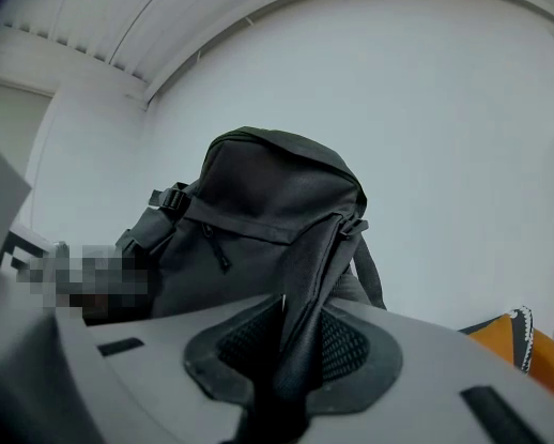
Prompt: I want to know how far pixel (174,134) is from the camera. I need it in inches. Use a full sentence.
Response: The distance from the camera to pixel (174,134) is 40.8 inches.

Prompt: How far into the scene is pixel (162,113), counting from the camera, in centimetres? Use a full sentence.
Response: Seen from the camera, pixel (162,113) lies at a depth of 121.7 centimetres.

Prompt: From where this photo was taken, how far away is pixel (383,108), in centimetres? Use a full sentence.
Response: From where the picture was taken, pixel (383,108) is about 43.6 centimetres away.

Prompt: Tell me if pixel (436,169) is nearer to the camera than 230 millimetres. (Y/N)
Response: N

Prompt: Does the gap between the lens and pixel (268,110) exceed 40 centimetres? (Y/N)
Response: Y

